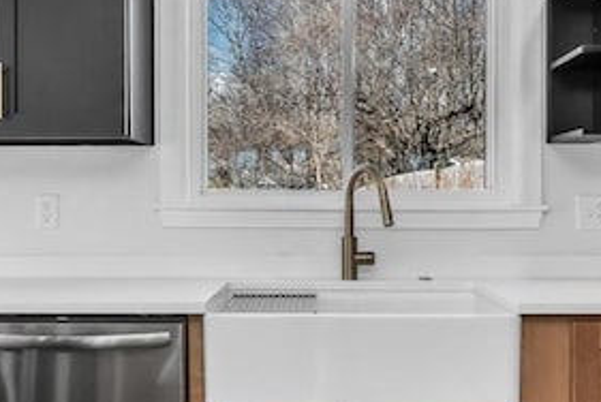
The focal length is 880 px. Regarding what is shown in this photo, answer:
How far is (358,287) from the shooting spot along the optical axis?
8.98 feet

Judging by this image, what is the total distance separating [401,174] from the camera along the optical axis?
2.95m

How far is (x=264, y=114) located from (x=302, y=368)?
1.08 m

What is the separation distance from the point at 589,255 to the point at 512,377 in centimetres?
86

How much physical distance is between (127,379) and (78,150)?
98 cm

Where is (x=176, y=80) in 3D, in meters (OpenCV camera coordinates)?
(-0.41, -0.40, 2.91)

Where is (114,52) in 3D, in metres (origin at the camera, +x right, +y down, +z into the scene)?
(-0.54, -0.43, 2.54)

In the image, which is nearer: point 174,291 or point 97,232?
point 174,291

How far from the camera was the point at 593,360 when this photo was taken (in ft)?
7.10

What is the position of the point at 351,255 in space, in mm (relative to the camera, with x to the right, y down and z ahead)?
(161, 172, 2754)

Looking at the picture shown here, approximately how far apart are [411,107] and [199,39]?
29.3 inches

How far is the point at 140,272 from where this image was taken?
2.87 metres

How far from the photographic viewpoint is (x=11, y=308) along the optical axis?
2.19 m

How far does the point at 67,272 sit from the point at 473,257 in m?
1.34

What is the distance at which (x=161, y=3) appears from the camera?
9.51 feet

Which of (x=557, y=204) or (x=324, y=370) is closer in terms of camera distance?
(x=324, y=370)

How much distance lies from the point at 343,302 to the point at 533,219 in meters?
0.69

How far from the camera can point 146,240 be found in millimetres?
2884

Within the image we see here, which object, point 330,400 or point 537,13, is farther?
point 537,13

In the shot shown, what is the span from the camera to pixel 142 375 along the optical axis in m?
2.19

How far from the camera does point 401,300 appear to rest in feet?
8.98
